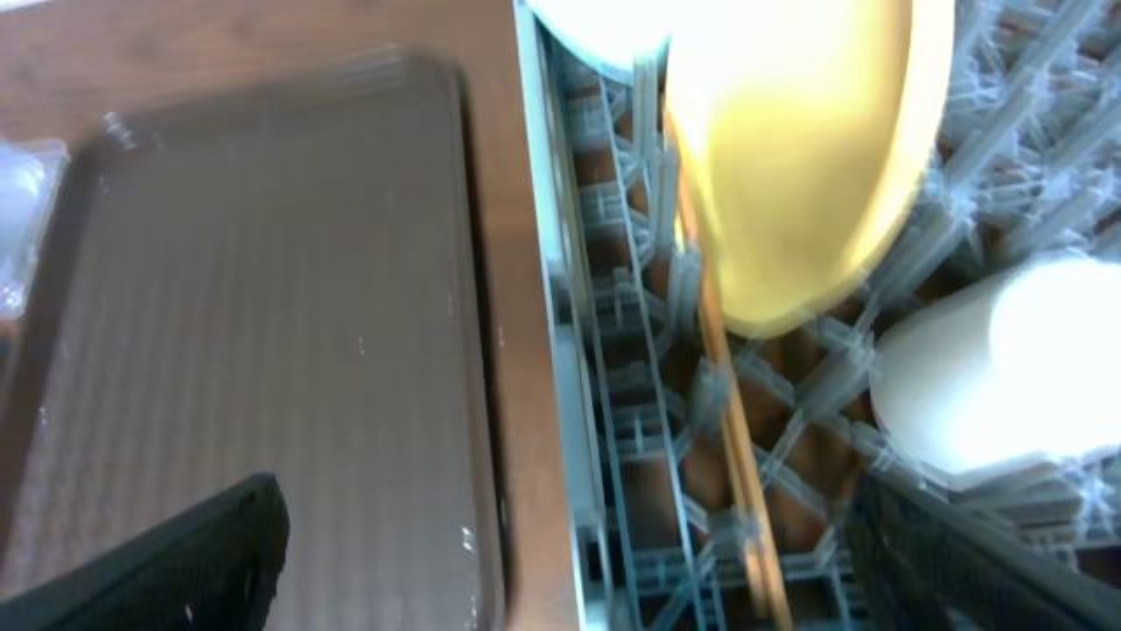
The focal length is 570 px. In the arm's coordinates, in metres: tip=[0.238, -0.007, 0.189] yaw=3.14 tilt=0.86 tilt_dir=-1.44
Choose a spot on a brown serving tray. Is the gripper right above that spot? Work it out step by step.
Brown serving tray: at (246, 300)
Where the gripper would land: (603, 545)
Error right in the picture ≈ -0.227 m
Error up in the picture ≈ 0.146 m
Picture right, in the arm's axes = (cos(yaw), sin(yaw)) = (cos(3.14), sin(3.14)) = (-1.000, 0.002)
Picture up, in the arm's axes = (-sin(yaw), cos(yaw)) = (-0.002, -1.000)
Move = error right · picture right + error up · picture up = -0.227 · (-1.000, 0.002) + 0.146 · (-0.002, -1.000) = (0.227, -0.146) m
Target = tip + move = (0.238, -0.007) + (0.227, -0.146) = (0.465, -0.153) m
Distance to move = √(0.227² + (-0.146)²) = 0.270 m
Lined up (within 0.02 m)? 0.270 ≥ 0.02, so no
